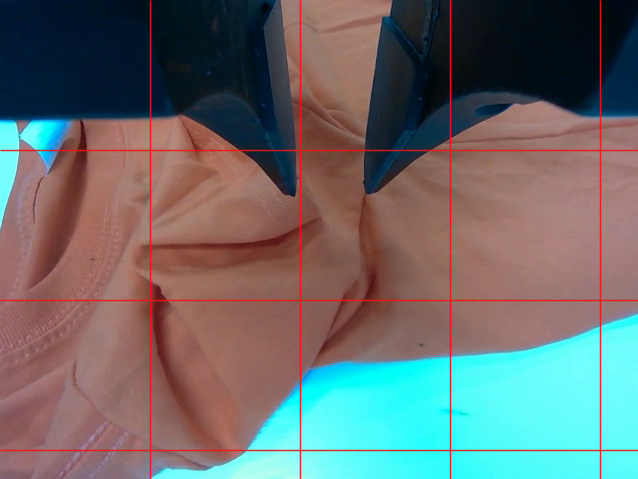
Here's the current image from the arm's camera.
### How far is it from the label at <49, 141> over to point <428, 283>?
Approx. 7.7 inches

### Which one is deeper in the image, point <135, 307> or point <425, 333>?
Point <425, 333>

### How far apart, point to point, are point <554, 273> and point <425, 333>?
Approx. 3.1 inches

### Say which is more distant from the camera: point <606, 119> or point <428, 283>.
Point <606, 119>

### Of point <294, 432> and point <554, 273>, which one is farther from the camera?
Point <554, 273>

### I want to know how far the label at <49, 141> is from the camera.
Approx. 7.4 inches

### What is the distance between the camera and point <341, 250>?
Approx. 7.3 inches

